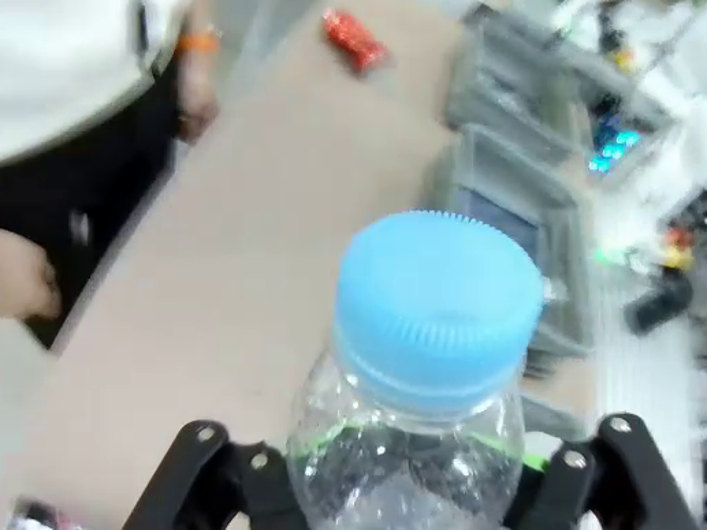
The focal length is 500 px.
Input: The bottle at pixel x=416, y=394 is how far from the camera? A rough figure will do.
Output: approximately 0.08 meters
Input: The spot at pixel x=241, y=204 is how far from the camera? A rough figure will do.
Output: approximately 0.52 meters
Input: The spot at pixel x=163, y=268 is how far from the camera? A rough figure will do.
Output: approximately 0.45 meters
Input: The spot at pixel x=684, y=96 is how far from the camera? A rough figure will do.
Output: approximately 1.90 meters
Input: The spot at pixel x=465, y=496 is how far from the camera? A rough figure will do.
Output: approximately 0.09 meters
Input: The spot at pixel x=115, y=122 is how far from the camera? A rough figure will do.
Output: approximately 0.48 meters
